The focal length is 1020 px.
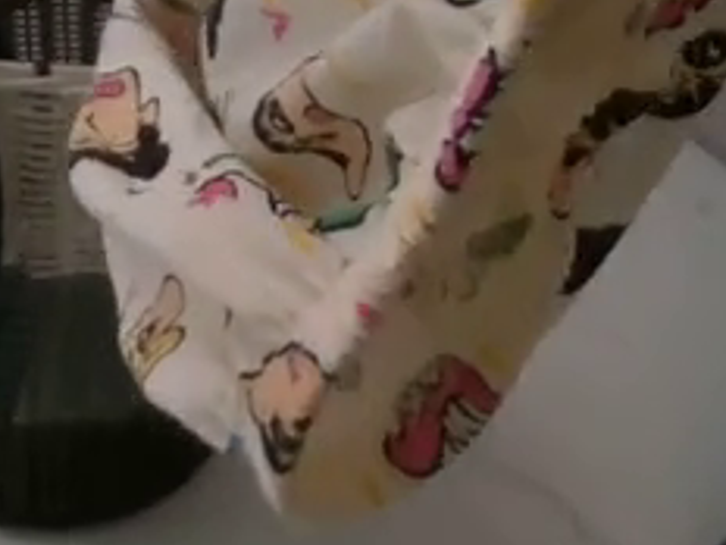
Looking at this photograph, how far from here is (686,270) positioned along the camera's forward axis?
4.060ft

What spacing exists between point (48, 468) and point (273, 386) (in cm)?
58.8

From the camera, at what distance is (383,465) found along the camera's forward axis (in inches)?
8.96

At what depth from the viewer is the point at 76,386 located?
2.221 ft

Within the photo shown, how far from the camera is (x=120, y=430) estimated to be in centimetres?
73.3

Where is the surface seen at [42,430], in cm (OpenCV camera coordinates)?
(-22.7, 11.2, 70.2)

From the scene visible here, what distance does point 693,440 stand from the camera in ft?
3.531

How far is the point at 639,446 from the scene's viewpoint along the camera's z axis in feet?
3.449

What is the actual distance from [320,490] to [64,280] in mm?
404

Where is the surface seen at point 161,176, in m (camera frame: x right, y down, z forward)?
(-0.053, -0.024, 0.264)

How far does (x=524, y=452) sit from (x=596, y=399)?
11.9 centimetres

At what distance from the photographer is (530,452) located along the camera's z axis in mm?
1008

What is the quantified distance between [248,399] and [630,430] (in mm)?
900

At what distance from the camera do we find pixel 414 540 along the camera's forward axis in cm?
91.1

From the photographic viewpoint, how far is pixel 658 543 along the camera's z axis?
3.219 ft

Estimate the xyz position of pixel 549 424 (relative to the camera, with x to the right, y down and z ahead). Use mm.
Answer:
(186, 156, 1037)
